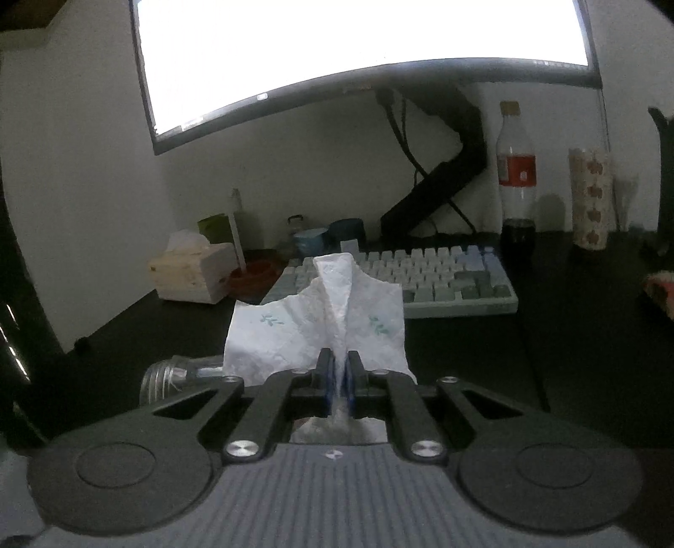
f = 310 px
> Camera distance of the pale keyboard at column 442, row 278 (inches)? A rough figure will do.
About 14 in from the camera.
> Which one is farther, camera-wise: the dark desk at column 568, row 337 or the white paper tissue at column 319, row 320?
That's the dark desk.
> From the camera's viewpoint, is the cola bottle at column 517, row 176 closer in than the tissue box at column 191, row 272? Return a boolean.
True
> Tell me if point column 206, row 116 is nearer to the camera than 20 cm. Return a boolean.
False
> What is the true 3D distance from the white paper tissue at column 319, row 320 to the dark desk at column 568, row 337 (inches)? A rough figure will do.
My estimate is 10 in.
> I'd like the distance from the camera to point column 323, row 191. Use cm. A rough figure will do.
About 61 cm.
